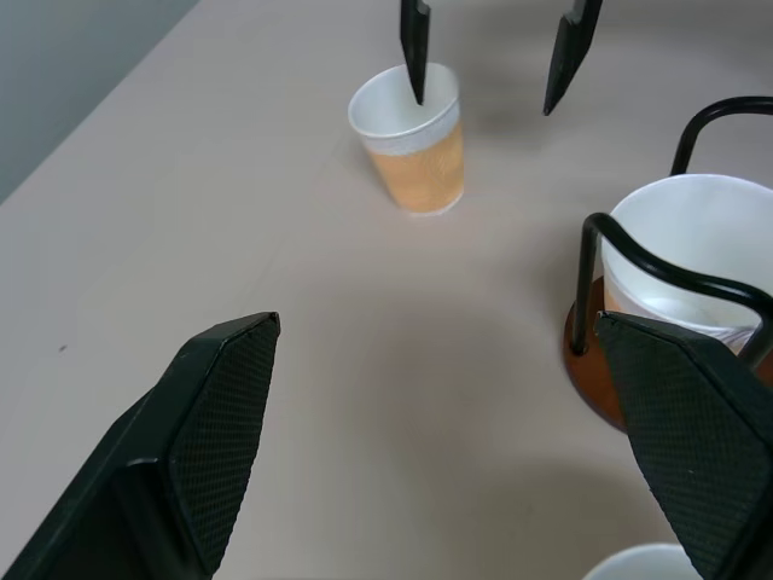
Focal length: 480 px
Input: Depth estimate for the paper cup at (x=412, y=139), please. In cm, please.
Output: Approximately 28.6 cm.
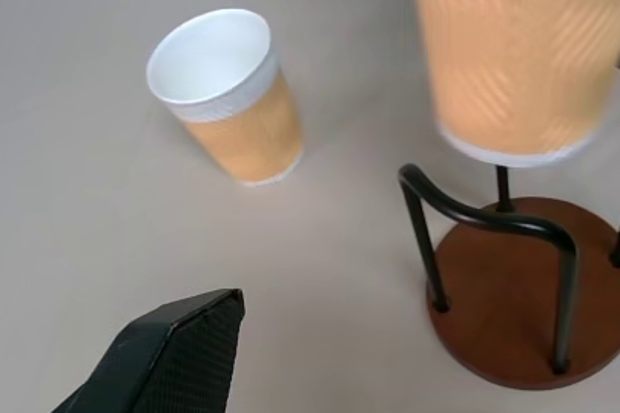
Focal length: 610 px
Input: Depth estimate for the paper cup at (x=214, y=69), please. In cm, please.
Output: Approximately 35.3 cm.
